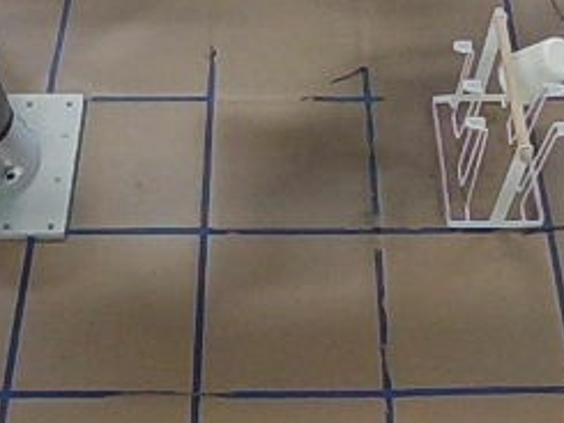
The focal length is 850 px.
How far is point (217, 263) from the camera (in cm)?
115.4
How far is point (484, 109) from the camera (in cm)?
128.8
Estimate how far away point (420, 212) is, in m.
1.193
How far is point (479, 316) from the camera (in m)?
1.114
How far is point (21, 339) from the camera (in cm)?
110.3
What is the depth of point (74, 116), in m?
1.268
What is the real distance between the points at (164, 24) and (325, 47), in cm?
26.6
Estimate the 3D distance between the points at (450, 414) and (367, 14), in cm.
68.9
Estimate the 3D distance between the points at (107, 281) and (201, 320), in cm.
14.4
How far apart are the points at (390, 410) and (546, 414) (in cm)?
19.2
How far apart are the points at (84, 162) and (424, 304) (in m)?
0.531
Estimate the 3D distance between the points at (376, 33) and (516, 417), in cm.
66.0
